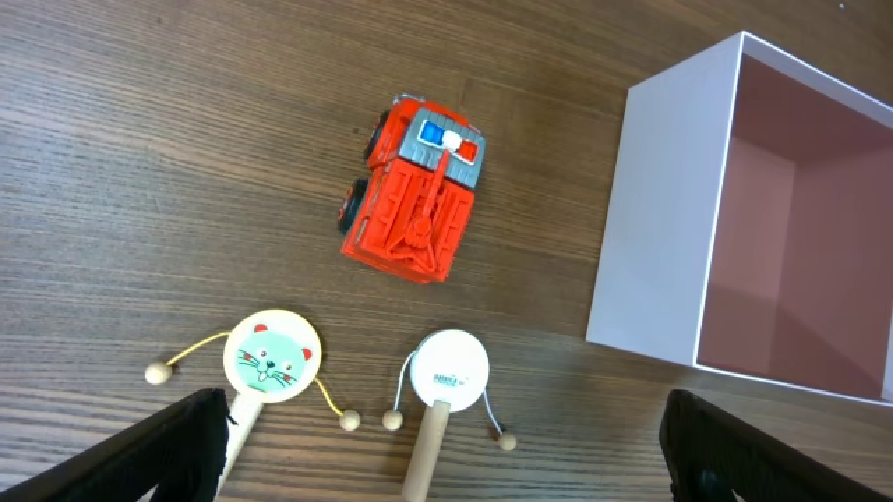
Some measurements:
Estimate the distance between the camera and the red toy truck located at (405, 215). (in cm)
Roughly 21 centimeters.
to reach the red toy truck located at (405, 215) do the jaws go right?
no
